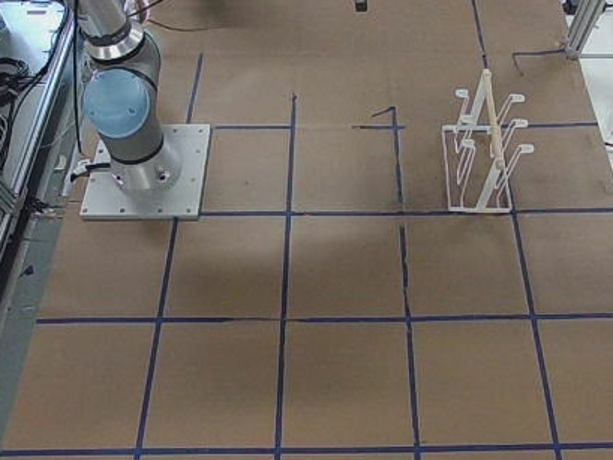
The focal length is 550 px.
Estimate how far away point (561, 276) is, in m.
1.101
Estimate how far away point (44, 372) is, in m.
1.016
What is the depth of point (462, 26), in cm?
146.9
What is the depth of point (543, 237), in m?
1.147
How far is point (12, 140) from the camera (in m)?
2.129
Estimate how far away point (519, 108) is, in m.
1.317
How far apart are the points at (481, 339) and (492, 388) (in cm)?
9.3
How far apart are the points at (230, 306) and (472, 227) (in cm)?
52.6
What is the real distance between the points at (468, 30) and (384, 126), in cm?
40.2
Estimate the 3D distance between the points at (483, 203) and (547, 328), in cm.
28.7
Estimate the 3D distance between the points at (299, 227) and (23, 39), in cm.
200.1
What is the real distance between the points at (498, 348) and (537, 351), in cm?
7.3
